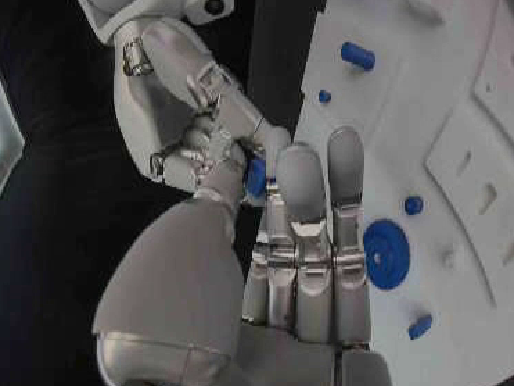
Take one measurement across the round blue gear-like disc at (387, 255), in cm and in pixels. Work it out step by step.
True span ≈ 5.7 cm
Edge pixels: (387, 220), (387, 289)
Span in the image = 289 - 220 = 69 px
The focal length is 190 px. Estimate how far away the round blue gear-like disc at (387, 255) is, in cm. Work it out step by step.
Distance from the camera = focal length * true span / span in the image = 190 * 5.7 / 69 = 15.7 cm
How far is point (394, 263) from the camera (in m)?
0.148
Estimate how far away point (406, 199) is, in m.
0.131
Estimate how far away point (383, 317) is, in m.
0.173
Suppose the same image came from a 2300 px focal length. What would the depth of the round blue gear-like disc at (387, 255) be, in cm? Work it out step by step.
Distance from the camera = focal length * true span / span in the image = 2300 * 5.7 / 69 = 190.0 cm
